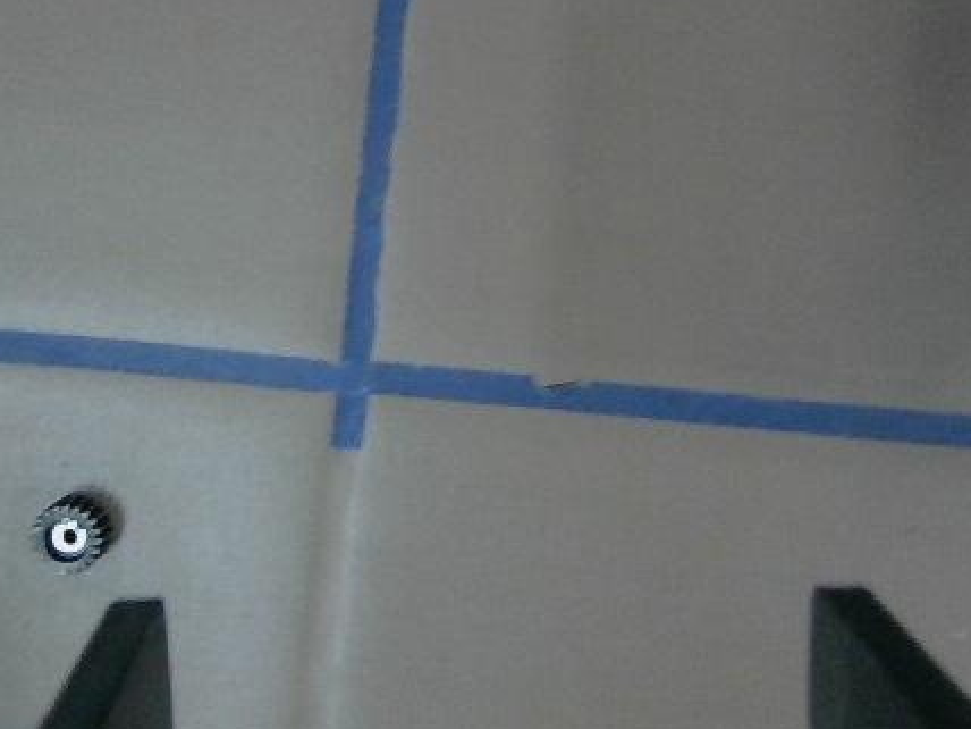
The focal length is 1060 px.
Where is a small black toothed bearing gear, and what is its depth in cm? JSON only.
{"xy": [73, 530], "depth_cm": 32.2}
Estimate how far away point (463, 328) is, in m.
0.319
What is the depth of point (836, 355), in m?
0.318
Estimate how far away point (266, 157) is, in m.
0.318
